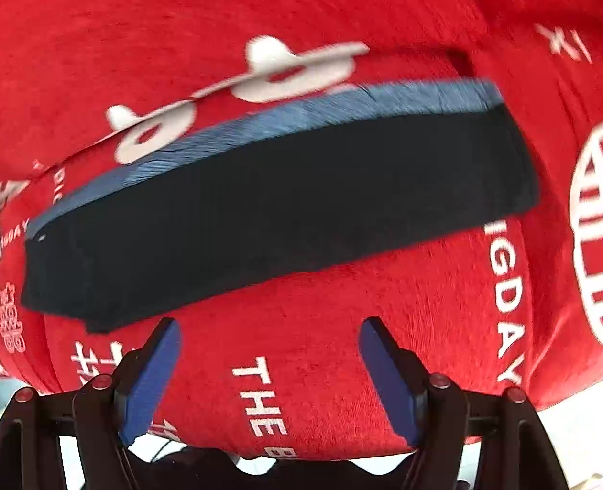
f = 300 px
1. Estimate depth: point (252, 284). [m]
The depth is 0.268 m.
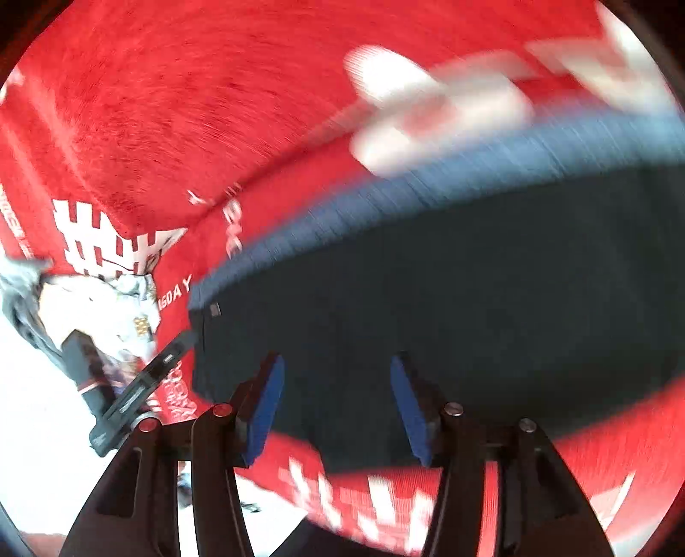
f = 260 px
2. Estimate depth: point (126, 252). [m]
The depth is 0.359 m.
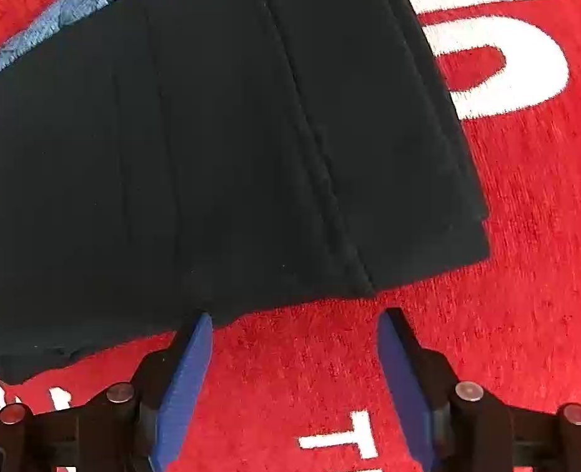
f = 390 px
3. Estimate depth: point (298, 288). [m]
The depth is 0.131 m.
